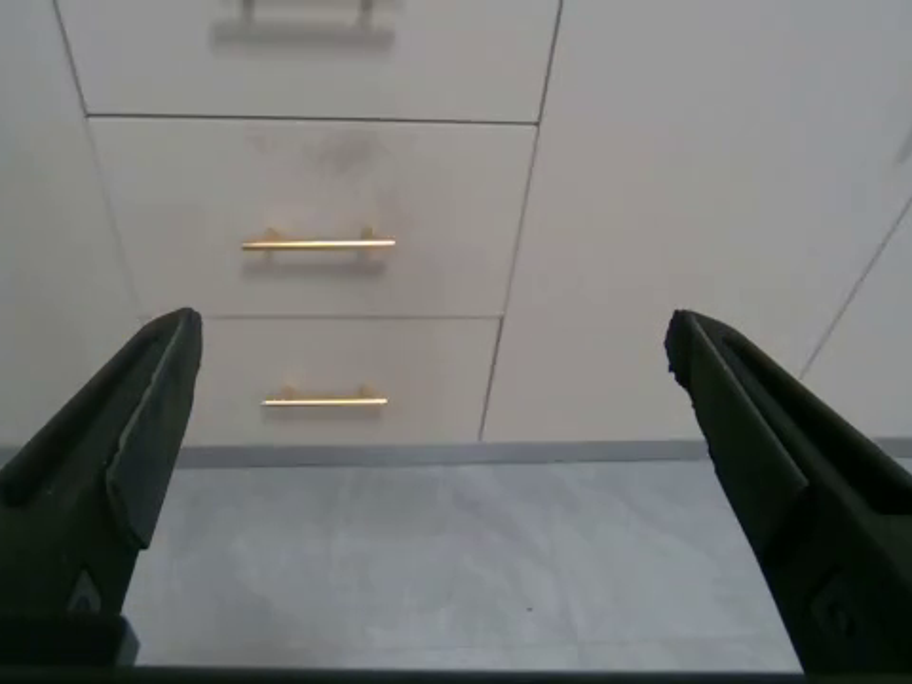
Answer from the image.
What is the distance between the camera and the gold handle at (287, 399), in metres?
0.823 metres
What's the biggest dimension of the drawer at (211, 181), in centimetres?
41.5 centimetres
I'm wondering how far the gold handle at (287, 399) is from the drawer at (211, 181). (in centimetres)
32.3 centimetres
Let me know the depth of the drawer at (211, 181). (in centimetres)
60.6 centimetres
